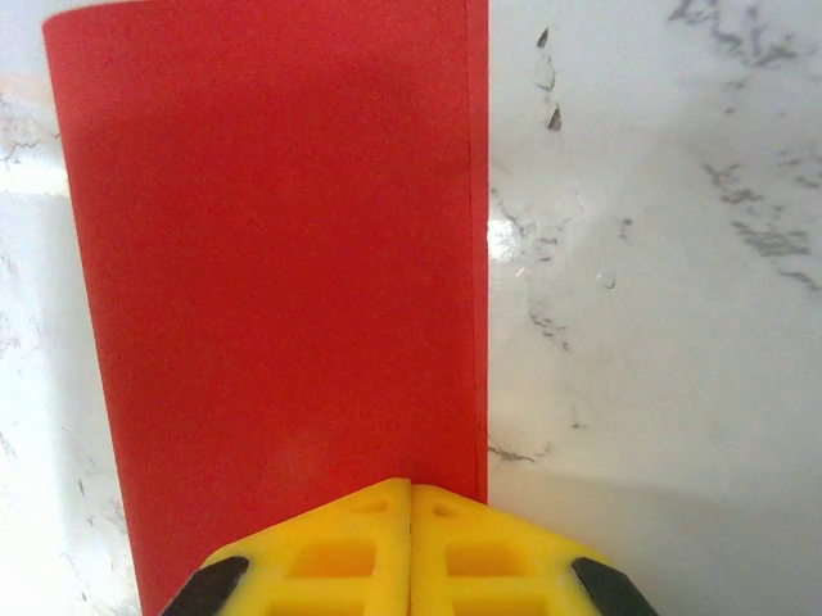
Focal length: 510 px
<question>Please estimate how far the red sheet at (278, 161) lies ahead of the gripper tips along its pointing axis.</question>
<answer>roughly 2.5 cm</answer>
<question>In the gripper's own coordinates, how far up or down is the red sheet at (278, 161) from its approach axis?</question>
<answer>up: 5.8 cm</answer>
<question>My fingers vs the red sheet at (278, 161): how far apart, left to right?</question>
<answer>left: 2.5 cm</answer>
